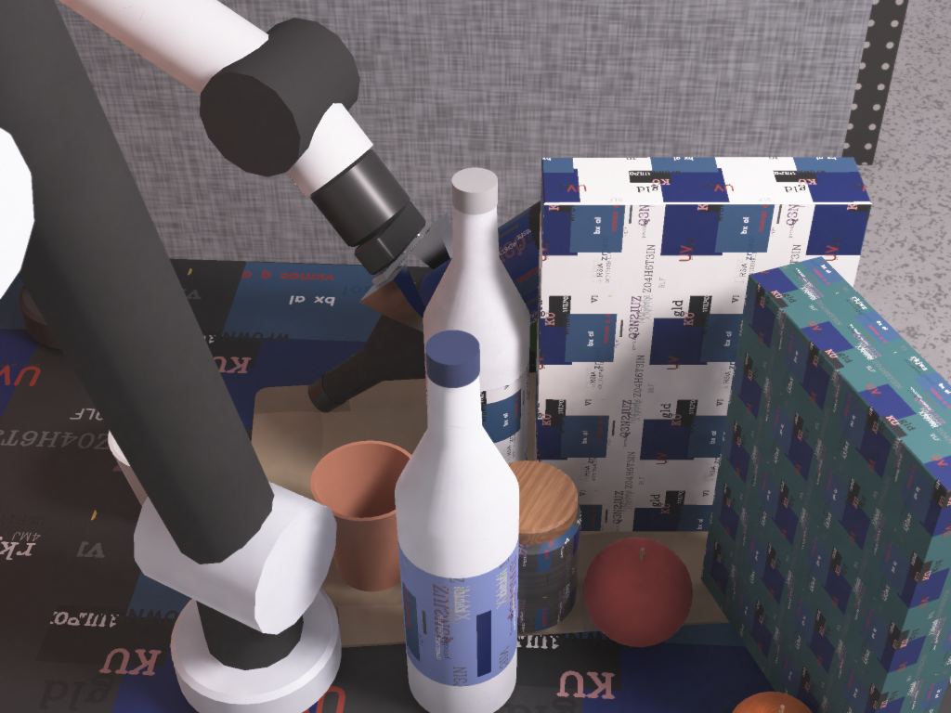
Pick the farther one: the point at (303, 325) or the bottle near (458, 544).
the point at (303, 325)
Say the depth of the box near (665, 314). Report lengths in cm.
86.6 centimetres
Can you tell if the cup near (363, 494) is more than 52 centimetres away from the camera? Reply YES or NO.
YES
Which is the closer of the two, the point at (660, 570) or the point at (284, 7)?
the point at (660, 570)
